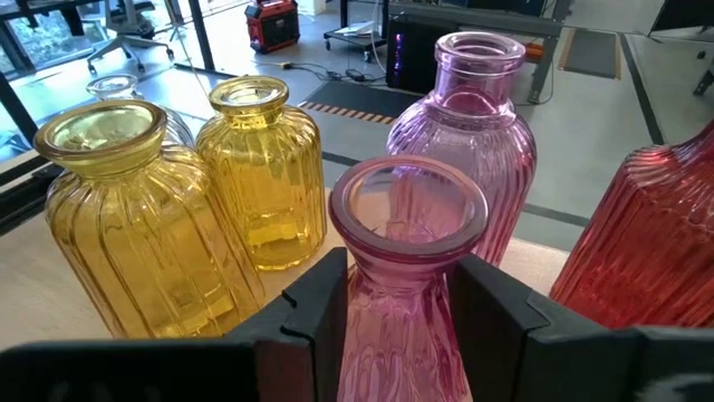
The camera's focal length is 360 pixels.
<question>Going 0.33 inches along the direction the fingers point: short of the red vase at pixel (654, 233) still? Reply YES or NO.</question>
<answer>YES</answer>
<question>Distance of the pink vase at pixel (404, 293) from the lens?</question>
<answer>approx. 3.6 inches</answer>
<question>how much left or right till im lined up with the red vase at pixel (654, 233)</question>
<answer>3.6 inches right</answer>
